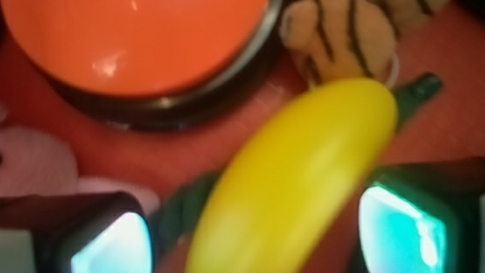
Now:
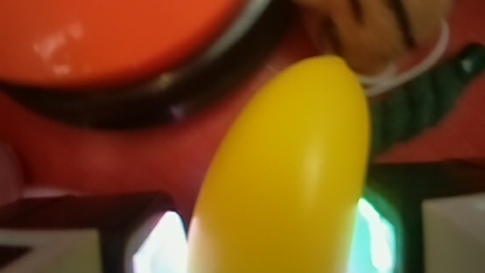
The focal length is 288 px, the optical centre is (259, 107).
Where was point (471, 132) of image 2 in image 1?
[427, 139]
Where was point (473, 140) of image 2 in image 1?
[429, 145]
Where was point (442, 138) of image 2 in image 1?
[403, 144]
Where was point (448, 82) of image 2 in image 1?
[403, 100]
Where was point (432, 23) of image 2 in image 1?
[383, 60]
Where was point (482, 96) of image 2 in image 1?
[436, 110]
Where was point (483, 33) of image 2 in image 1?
[435, 61]
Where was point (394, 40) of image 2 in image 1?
[356, 72]
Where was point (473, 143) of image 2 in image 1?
[429, 147]
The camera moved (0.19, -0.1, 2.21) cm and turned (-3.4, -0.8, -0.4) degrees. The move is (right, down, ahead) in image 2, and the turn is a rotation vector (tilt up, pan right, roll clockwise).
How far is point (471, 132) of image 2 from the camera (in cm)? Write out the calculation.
In image 1: (427, 139)
Lens distortion: too large to triangulate
Depth by eye ≈ 7.5 cm
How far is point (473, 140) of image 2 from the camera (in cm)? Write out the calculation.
In image 1: (429, 145)
Lens distortion: too large to triangulate
Depth by eye ≈ 7.5 cm
